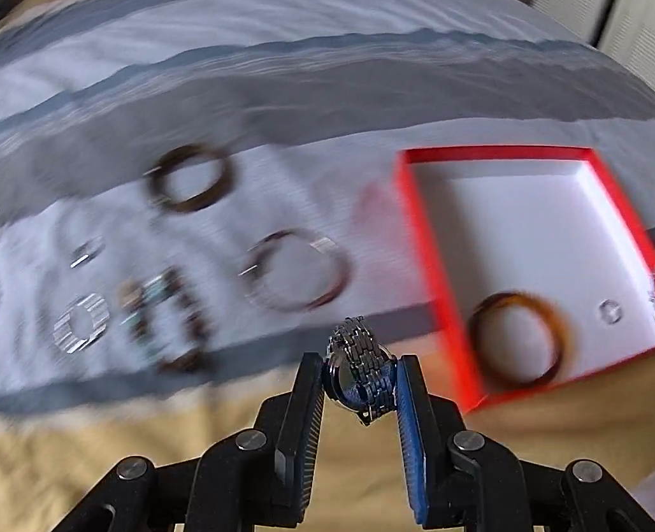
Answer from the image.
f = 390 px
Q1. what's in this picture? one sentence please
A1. a black gripper holds a shiny silver linked piece above a striped fabric surface with bracelets and rings scattered on it and a red-rimmed box to the right.

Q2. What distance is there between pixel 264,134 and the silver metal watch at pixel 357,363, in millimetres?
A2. 301

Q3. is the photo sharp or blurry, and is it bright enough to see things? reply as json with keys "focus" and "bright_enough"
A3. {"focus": "somewhat blurry", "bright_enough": true}

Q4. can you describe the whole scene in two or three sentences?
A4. a two-fingered black gripper is holding a silver metal item over what looks like bedding with grey, white and tan bands. several bracelets and small silver pieces lie spread out on the left and in the middle. on the right is an open box with a red rim and white inside, holding a brown bangle and a small silver ring-like piece.

